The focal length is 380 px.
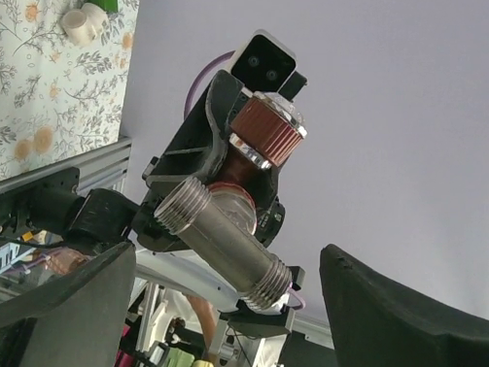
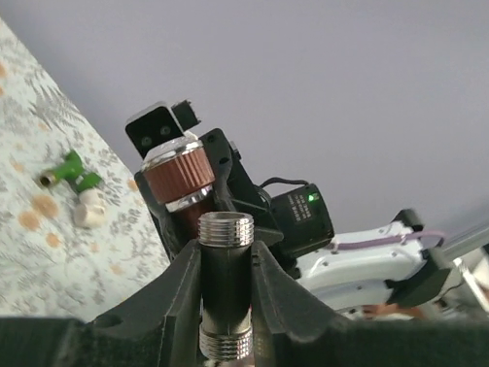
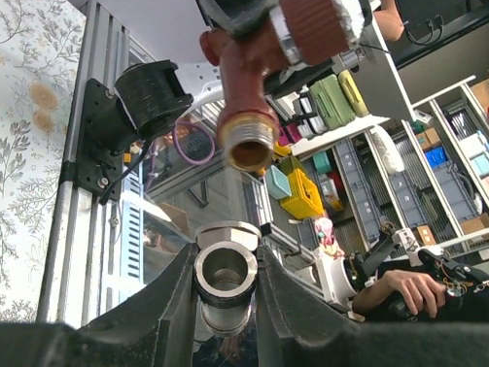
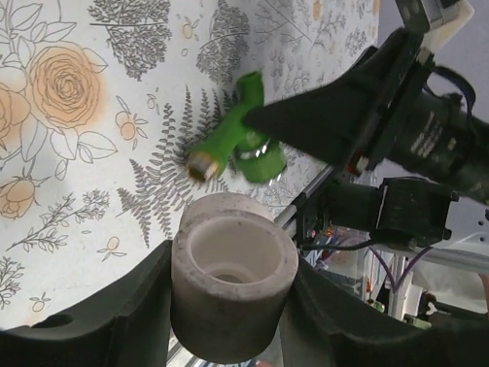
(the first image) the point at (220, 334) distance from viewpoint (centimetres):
100
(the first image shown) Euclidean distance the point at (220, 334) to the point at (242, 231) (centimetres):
95
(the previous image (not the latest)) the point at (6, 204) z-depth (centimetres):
38
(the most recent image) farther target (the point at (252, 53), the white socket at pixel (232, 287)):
point at (252, 53)
